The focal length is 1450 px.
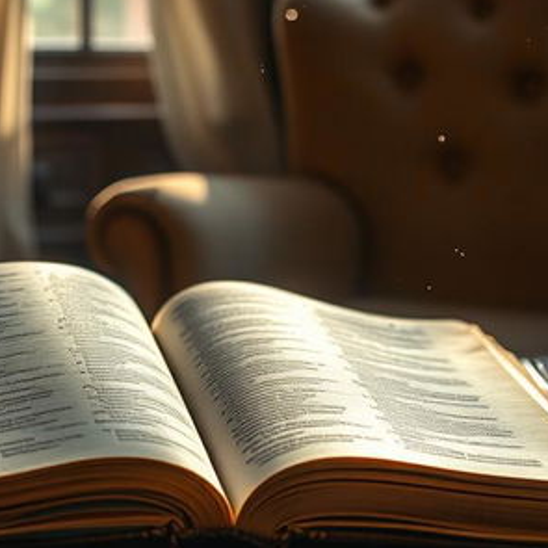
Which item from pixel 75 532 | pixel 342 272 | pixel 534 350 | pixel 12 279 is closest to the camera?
pixel 75 532

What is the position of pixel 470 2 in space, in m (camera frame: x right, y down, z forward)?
(0.33, -0.46, 2.48)

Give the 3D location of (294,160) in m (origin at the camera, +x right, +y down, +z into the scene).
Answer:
(0.04, -0.20, 2.56)

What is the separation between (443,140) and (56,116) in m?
1.05

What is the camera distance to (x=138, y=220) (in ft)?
7.10

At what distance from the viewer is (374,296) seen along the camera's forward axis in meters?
2.40

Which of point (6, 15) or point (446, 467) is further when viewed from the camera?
point (6, 15)

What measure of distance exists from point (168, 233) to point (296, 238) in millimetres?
256

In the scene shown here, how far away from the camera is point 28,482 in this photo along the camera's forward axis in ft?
2.46

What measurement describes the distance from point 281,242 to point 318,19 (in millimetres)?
446

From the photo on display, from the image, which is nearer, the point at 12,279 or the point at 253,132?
the point at 12,279

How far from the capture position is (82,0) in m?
3.30

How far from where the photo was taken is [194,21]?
3.22 metres

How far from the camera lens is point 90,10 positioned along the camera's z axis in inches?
130

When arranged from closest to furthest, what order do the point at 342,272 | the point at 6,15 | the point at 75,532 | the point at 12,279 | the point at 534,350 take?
1. the point at 75,532
2. the point at 12,279
3. the point at 534,350
4. the point at 342,272
5. the point at 6,15

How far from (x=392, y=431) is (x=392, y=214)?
1.64m

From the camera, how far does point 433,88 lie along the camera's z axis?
2.45 m

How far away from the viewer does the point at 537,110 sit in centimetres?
239

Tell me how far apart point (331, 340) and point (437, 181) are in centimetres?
148

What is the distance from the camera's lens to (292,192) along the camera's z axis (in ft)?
7.88

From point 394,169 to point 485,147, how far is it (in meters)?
0.16

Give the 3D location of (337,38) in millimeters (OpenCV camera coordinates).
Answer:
(108, -405, 2495)

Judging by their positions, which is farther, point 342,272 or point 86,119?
point 86,119
